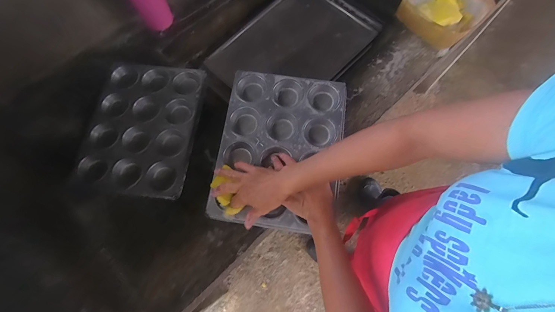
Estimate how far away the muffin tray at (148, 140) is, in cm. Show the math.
Endpoints: (153, 65), (125, 194)
Actual size ~ 31.3 cm
Apparent size = sqrt((153 - 125)**2 + (194 - 65)**2) = 132 px
Focal length ~ 260 px
Distance from the camera = focal length * actual size / apparent size = 260 * 31.3 / 132 = 61.7 cm
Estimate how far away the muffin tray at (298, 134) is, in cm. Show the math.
Endpoints: (295, 77), (262, 227)
Actual size ~ 31.5 cm
Apparent size = sqrt((295 - 262)**2 + (227 - 77)**2) = 154 px
Distance from the camera = focal length * actual size / apparent size = 260 * 31.5 / 154 = 53.2 cm
